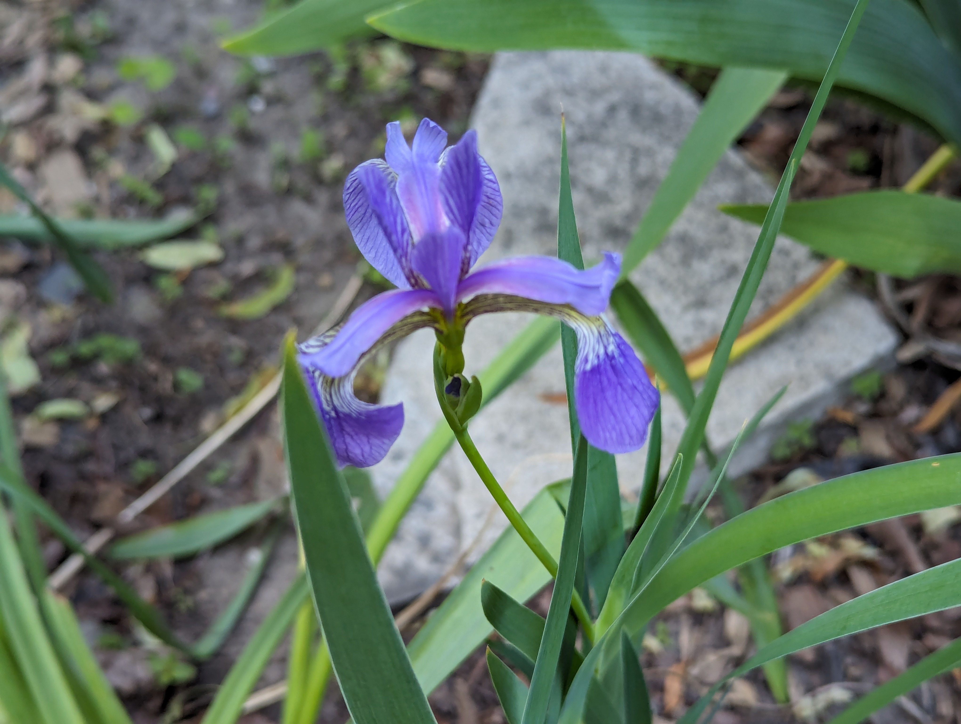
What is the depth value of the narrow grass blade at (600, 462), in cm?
around 26.8 cm

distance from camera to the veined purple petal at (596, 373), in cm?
around 22.0 cm

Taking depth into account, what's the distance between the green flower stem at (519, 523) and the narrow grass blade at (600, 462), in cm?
around 4.5 cm

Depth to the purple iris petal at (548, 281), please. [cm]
around 22.0 cm

